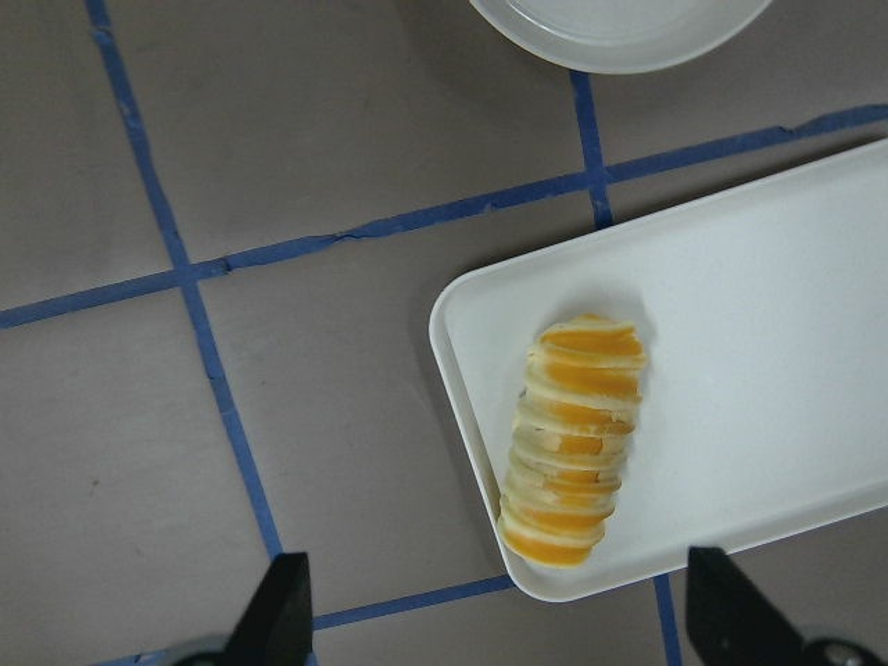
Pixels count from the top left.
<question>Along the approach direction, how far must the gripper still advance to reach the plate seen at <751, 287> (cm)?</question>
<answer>roughly 22.3 cm</answer>
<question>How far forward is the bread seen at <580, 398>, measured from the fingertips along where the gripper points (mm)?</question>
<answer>roughly 187 mm</answer>
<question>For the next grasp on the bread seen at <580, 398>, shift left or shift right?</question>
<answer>right</answer>
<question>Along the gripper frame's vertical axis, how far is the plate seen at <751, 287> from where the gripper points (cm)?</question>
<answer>up 6.0 cm</answer>
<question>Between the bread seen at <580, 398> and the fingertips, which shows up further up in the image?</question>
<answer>the bread seen at <580, 398></answer>
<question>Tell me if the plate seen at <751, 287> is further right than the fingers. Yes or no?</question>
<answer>yes</answer>
